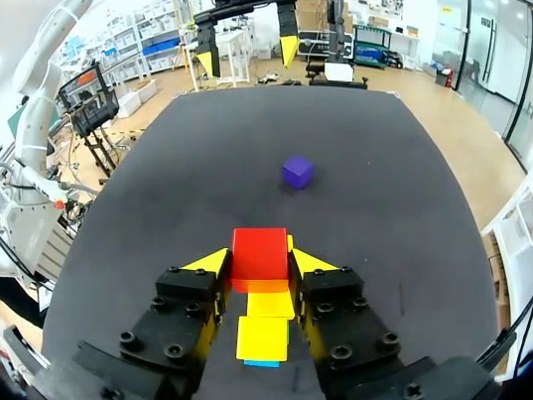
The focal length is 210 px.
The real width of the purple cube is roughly 4.2 centimeters.
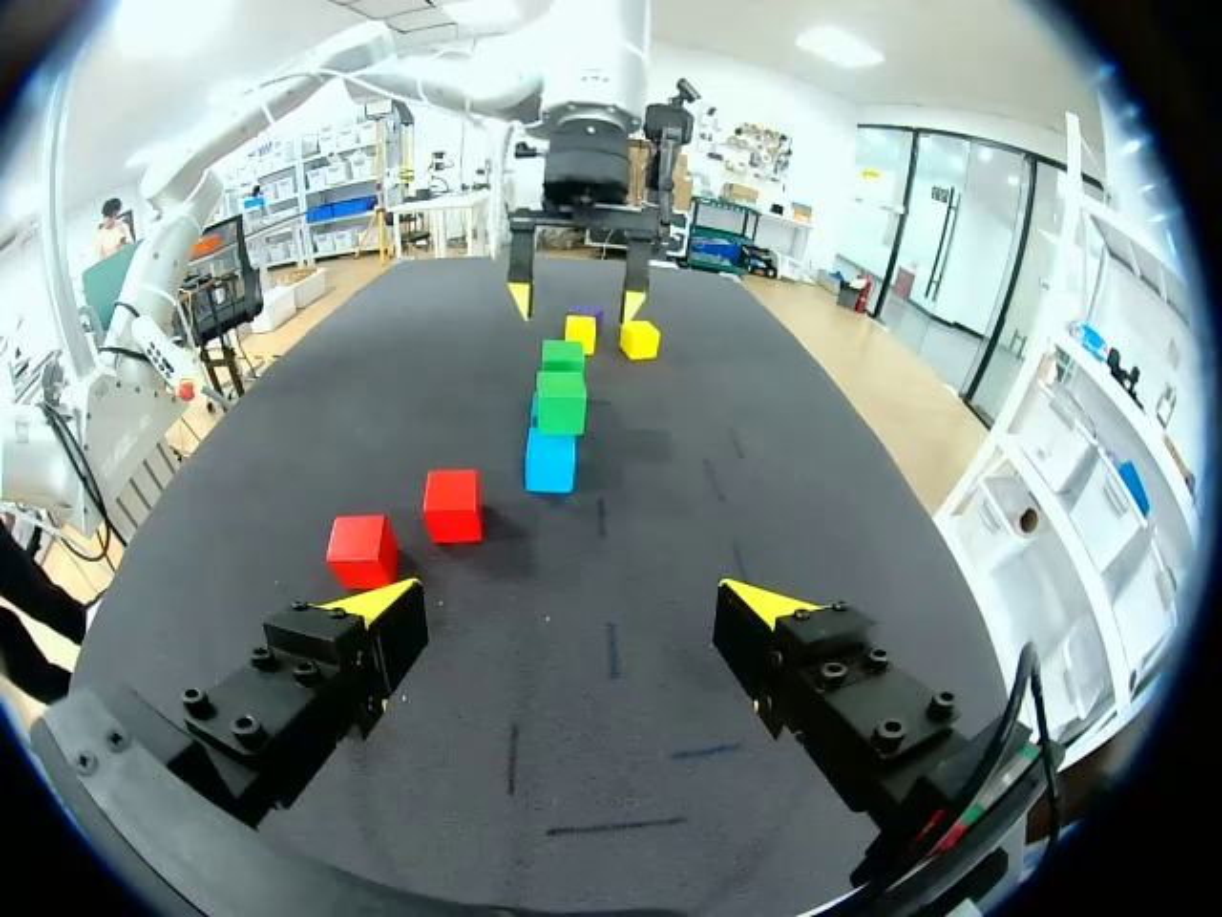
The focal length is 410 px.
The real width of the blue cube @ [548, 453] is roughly 3.0 centimeters.
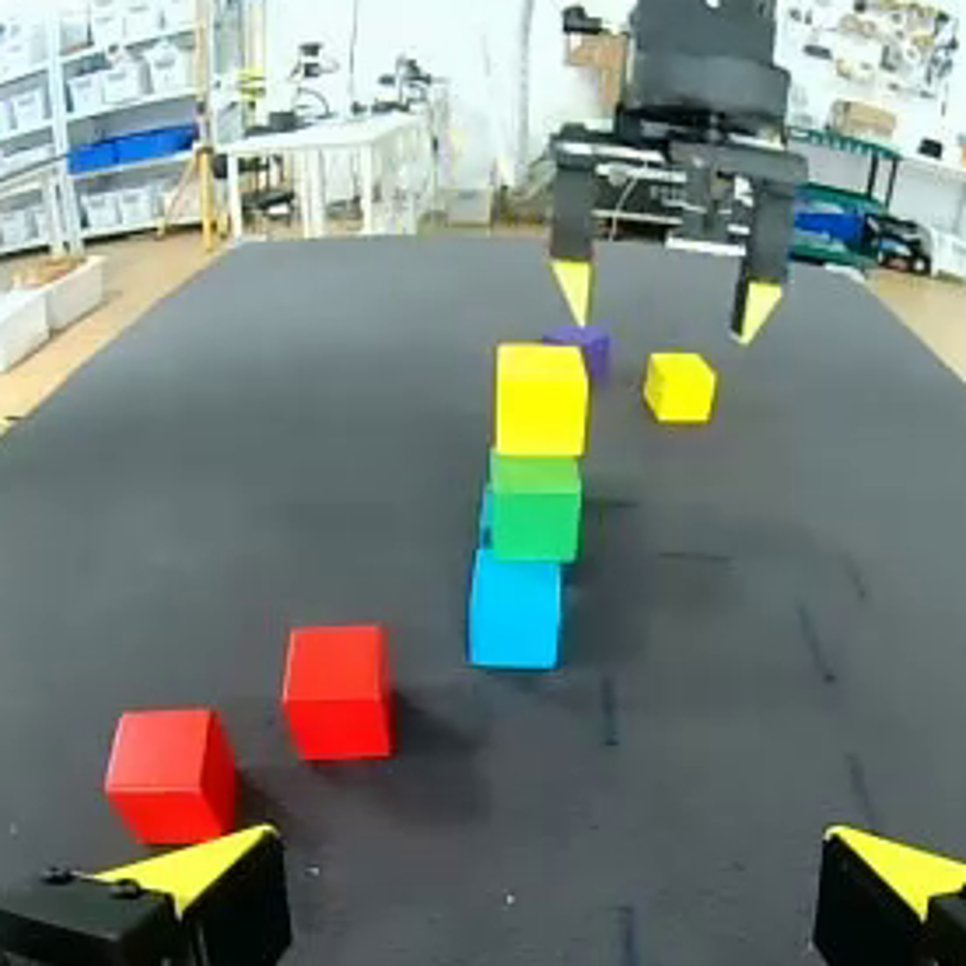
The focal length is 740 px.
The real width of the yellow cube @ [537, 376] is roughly 2.9 centimeters.
